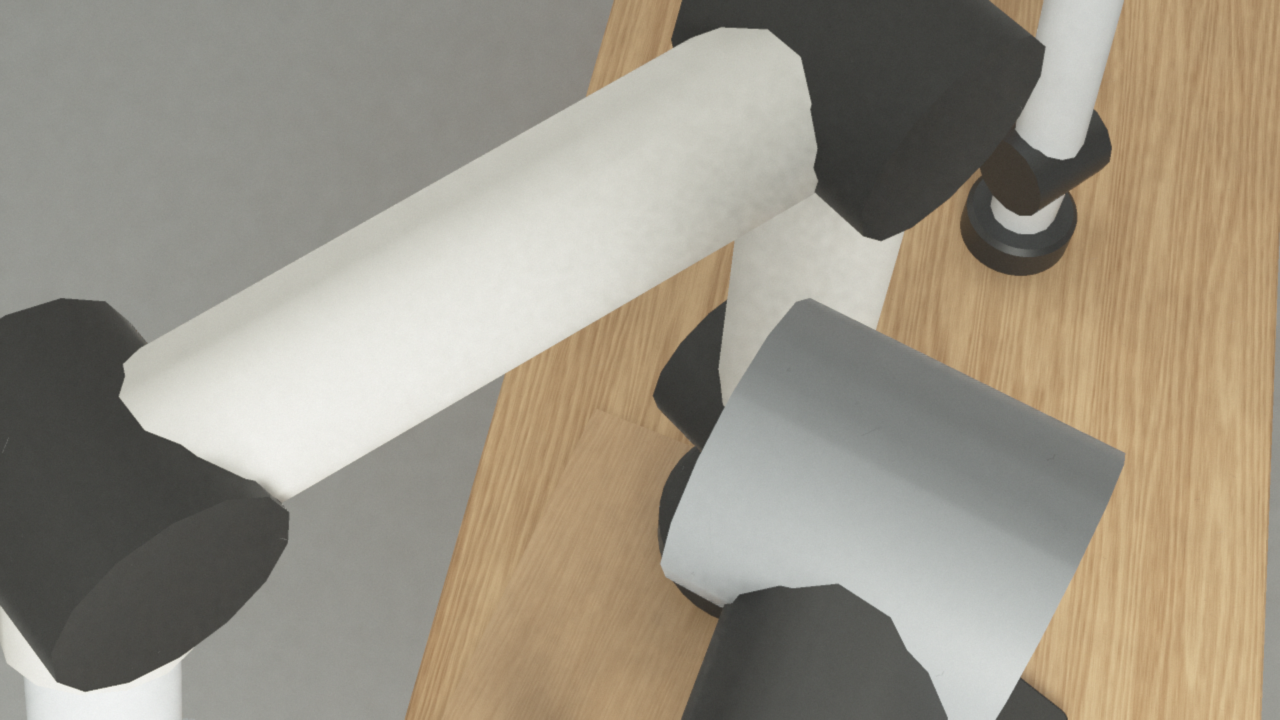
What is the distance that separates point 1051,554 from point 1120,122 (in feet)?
3.09

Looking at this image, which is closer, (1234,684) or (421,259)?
(421,259)

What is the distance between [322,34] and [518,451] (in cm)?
137.8

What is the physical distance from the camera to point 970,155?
692mm

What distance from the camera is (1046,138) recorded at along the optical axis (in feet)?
3.70

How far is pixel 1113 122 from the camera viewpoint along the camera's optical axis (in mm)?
1317

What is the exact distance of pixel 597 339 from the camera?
1.21 meters

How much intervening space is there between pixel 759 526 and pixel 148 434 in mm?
258

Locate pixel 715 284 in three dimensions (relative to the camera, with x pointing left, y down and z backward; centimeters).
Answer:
(-5.7, -5.7, -123.8)

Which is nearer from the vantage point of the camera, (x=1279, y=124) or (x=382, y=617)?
(x=1279, y=124)

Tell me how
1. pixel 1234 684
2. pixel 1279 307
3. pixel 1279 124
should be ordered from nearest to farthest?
pixel 1234 684, pixel 1279 124, pixel 1279 307

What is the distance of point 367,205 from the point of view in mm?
2245

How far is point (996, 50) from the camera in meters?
0.62

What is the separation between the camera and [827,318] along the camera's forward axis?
0.49 m

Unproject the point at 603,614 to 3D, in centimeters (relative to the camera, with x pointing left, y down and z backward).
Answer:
(2.5, 17.1, -111.1)

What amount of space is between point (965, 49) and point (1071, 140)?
21.11 inches

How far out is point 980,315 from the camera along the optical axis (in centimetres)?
123.0

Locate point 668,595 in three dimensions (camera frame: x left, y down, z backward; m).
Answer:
(-0.019, 0.160, -1.118)

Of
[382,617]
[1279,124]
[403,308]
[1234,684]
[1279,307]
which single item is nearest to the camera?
[403,308]

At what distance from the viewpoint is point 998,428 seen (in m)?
0.47

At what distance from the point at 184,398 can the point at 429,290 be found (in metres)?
0.10

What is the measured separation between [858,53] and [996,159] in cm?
56.3

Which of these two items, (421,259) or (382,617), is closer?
(421,259)
